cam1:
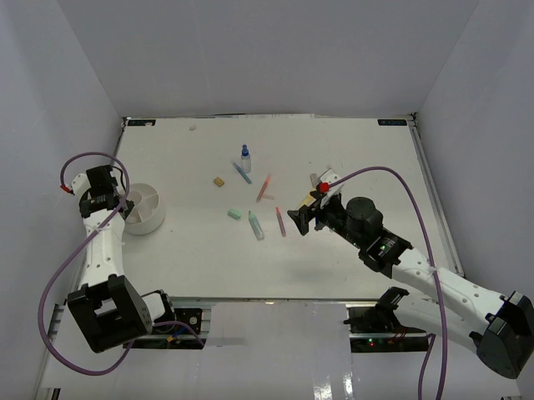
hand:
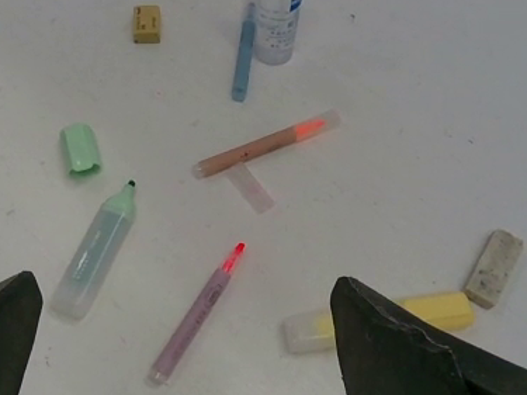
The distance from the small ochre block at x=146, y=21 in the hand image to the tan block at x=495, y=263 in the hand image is 32.4 centimeters.
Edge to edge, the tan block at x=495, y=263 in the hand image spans 2.2 centimeters.
